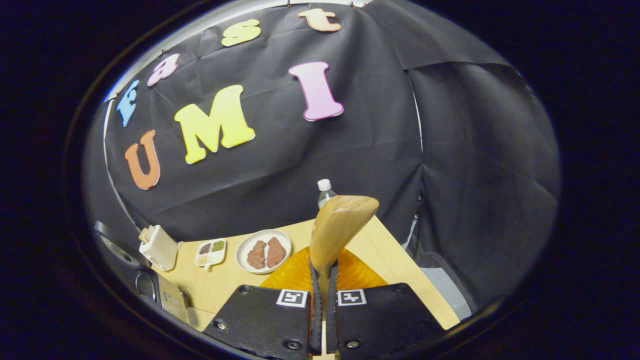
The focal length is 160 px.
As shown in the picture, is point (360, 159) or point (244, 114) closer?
point (244, 114)

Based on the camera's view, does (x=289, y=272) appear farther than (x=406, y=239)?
No

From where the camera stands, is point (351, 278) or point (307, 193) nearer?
point (351, 278)

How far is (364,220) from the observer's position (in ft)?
0.287

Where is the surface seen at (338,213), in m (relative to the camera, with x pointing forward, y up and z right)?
(0.086, -0.019, 0.010)

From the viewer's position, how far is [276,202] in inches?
27.66

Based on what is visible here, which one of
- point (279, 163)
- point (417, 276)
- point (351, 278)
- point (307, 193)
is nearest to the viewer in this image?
point (351, 278)

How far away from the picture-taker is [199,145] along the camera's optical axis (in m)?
0.537

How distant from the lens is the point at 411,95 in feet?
1.872

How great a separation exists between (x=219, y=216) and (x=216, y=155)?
1.093ft

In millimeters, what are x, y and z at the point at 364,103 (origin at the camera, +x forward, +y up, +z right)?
(600, 396, 189)

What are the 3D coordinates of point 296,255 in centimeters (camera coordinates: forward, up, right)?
(12.1, -6.8, -2.1)

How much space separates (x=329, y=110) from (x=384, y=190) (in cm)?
50.6

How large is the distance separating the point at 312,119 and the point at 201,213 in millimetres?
740

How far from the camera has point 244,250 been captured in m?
0.469

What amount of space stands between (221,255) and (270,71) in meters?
0.848

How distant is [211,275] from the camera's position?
363 millimetres

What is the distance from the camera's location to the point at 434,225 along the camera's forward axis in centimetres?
72.2

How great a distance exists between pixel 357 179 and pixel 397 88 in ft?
1.802

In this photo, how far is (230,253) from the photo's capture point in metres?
0.468

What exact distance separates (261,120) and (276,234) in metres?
0.501

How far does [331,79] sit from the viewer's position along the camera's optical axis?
21.28 inches

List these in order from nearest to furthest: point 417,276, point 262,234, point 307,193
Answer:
point 417,276, point 262,234, point 307,193
